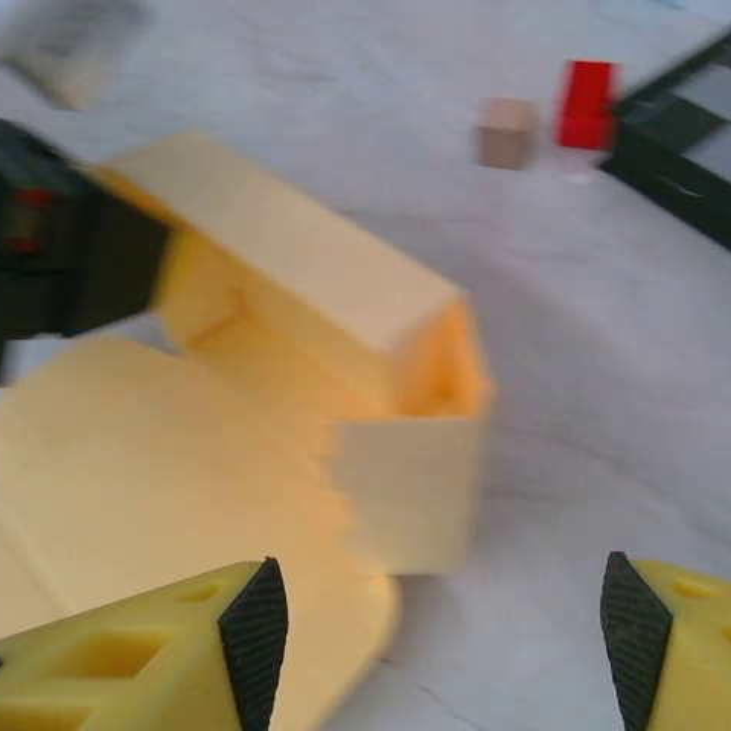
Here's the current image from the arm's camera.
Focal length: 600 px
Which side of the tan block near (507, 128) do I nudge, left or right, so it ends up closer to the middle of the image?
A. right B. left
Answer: A. right
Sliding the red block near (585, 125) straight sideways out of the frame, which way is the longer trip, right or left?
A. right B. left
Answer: B. left
